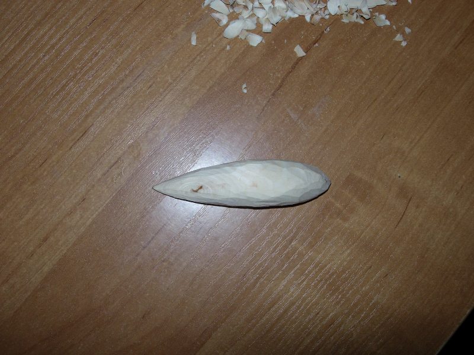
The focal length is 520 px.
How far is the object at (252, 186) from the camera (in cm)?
35.0
